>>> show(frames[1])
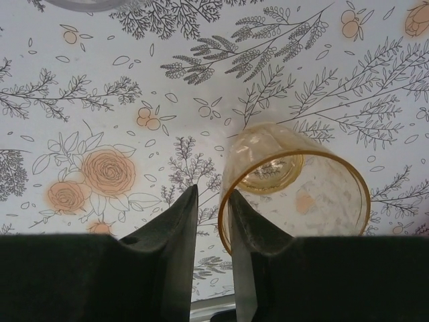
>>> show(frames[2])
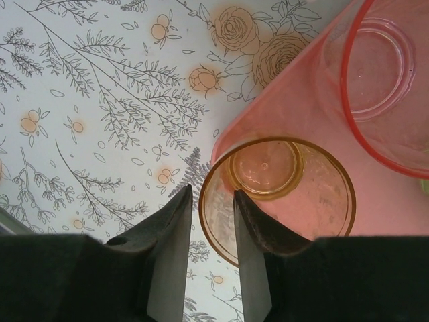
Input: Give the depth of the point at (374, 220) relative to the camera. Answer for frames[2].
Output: 20.4 cm
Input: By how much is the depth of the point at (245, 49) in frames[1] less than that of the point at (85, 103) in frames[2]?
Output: 3.4 cm
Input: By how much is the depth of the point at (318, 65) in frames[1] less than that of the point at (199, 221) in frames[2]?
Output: 3.4 cm
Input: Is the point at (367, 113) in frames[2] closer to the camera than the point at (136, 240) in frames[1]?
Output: No
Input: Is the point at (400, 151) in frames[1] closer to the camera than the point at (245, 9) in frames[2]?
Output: No
